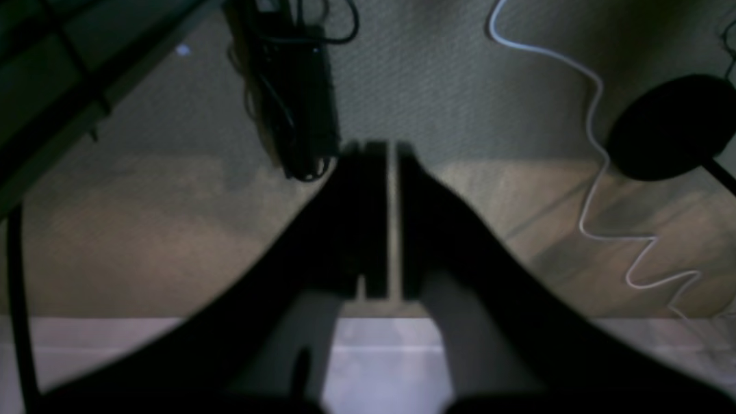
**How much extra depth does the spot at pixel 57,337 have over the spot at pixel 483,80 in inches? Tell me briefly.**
Around 8.5 inches, I think.

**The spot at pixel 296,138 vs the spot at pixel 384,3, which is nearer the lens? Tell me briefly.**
The spot at pixel 384,3, I think.

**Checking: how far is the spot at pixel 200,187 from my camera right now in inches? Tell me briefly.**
Roughly 15.9 inches from the viewpoint.

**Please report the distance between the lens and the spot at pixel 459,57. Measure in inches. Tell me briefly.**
Approximately 12.6 inches.

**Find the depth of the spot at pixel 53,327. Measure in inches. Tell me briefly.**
Maybe 22.0 inches.

